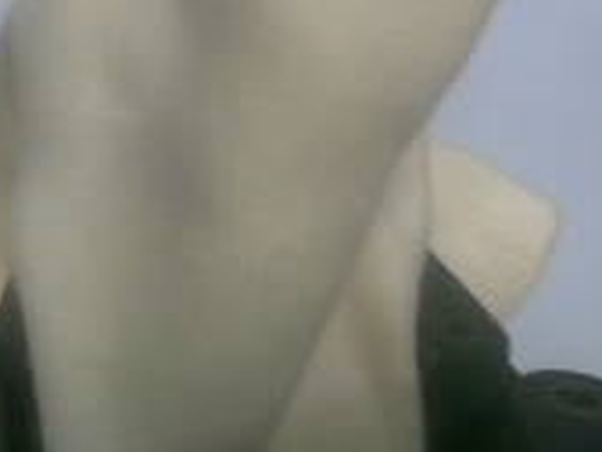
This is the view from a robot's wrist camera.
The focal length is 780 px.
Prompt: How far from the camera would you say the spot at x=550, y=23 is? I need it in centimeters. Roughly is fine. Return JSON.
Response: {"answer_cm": 50}

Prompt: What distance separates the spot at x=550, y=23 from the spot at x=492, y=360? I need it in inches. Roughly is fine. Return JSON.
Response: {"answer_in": 18}

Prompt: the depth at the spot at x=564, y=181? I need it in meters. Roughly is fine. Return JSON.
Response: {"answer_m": 0.46}

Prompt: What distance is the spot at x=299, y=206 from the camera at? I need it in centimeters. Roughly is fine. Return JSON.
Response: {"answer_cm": 8}

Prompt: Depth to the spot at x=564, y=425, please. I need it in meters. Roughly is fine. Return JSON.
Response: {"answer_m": 0.07}

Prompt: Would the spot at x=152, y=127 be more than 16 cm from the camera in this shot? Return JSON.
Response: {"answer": false}

